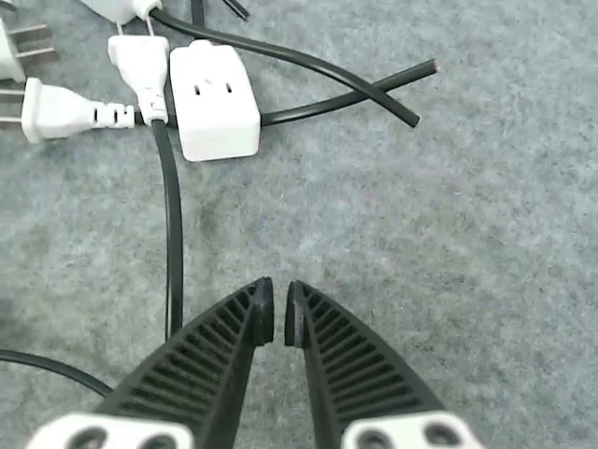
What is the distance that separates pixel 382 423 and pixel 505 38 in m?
0.235

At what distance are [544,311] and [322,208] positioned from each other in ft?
0.345

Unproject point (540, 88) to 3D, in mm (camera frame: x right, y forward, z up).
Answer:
(125, 228, 74)

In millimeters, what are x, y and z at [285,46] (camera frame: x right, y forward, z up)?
(-11, 206, 87)

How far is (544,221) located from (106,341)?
0.631 ft

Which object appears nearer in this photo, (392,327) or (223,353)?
(223,353)

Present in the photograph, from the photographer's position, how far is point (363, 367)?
92 mm

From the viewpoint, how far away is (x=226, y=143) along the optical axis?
0.165m

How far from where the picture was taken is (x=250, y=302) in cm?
11.6

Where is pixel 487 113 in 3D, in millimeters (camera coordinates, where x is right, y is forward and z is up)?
(91, 215, 56)

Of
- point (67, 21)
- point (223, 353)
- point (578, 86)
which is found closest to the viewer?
point (223, 353)

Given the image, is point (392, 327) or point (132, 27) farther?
point (132, 27)

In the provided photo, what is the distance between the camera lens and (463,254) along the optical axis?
0.184 m

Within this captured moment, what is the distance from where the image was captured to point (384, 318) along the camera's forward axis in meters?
0.168

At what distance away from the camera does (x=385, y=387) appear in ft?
0.278

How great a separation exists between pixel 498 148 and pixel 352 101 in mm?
78

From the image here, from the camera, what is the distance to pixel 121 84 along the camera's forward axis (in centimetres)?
18.3

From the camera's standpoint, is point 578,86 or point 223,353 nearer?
point 223,353

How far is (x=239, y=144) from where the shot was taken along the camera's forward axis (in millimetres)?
167

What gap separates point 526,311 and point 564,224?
0.165 feet

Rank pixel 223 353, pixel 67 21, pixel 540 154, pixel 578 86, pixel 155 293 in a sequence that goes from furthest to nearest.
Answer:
pixel 578 86 → pixel 540 154 → pixel 67 21 → pixel 155 293 → pixel 223 353

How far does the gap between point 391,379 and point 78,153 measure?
0.488 ft

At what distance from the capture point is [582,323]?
184 millimetres
